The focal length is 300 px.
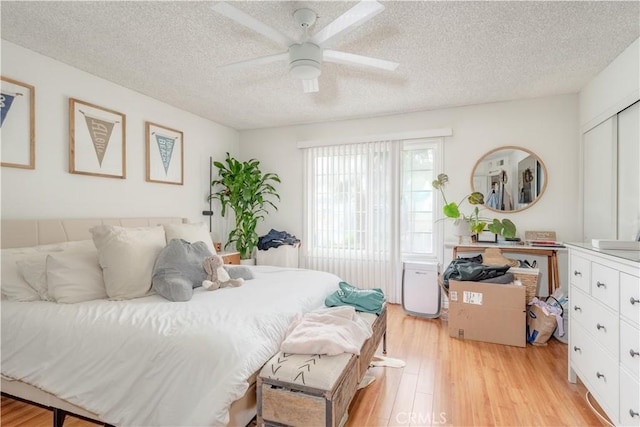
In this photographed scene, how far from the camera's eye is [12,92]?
2.19 meters

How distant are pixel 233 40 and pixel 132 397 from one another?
223 cm

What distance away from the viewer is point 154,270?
81.6 inches

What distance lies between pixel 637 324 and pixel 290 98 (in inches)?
125

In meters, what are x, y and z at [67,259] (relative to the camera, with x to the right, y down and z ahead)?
(-1.60, 0.29, 1.92)

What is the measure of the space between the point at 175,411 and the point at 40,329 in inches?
37.6

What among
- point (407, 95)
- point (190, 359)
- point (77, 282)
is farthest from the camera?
point (407, 95)

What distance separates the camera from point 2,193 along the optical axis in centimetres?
216

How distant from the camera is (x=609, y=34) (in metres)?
2.07

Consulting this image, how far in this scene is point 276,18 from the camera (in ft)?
6.33

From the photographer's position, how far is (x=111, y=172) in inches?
113

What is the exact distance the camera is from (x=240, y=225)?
4.28 meters

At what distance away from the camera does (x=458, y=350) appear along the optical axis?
8.54 feet

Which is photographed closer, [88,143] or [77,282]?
[77,282]

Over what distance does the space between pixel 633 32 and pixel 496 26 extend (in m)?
0.96

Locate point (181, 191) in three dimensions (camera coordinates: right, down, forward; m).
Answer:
(-1.69, -0.27, 3.70)

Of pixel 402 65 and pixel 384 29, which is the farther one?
pixel 402 65

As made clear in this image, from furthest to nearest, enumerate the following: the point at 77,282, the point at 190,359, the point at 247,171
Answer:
the point at 247,171 → the point at 77,282 → the point at 190,359

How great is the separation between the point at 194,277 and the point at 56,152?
162cm

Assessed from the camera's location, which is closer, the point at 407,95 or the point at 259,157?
the point at 407,95

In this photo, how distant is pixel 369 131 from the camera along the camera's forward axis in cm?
402

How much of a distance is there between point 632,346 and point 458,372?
106 cm

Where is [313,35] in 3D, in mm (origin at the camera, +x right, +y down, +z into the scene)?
(-41, -1132, 1926)
